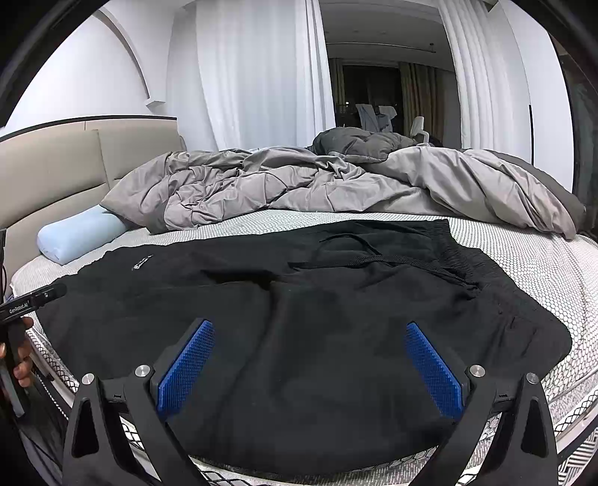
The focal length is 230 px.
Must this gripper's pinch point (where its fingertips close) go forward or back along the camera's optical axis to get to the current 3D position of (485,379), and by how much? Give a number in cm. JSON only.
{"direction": "back", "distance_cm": 7.3}

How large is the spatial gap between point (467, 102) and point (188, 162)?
7.592 feet

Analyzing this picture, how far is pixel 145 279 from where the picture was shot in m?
0.37

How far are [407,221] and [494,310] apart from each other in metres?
0.29

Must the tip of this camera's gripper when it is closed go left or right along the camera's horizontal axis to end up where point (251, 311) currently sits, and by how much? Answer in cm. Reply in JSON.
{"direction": "left", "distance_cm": 6.1}

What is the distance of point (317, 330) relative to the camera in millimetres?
195

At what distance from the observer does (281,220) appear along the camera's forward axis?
0.66 metres

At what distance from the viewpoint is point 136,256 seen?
0.47 m

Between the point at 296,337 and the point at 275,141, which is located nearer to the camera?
the point at 296,337

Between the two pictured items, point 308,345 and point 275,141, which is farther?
point 275,141

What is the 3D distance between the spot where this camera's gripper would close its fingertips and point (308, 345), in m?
0.06

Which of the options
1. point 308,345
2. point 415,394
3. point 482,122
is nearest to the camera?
point 415,394

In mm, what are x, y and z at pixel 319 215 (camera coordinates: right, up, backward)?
(33, 126, -669)

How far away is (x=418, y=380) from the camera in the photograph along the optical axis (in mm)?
137

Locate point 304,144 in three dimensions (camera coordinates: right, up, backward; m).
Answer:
(-0.035, 0.956, -1.777)

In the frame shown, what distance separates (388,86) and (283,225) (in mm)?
4586

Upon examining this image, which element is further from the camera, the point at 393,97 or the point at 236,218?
the point at 393,97

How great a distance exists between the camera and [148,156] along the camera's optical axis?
139.4 cm

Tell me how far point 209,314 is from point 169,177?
87.3 centimetres

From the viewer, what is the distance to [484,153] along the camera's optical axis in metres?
0.50

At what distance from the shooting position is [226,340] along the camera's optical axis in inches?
7.76

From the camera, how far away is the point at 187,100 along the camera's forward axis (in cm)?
166.6

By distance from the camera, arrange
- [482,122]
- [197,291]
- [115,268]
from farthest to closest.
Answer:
[482,122]
[115,268]
[197,291]

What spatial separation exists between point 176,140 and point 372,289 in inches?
92.89

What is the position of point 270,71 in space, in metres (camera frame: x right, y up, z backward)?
(-0.330, 1.607, -1.493)

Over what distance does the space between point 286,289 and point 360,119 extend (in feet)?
13.08

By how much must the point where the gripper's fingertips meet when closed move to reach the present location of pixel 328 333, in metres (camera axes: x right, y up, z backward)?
(0.016, -0.028, -0.062)
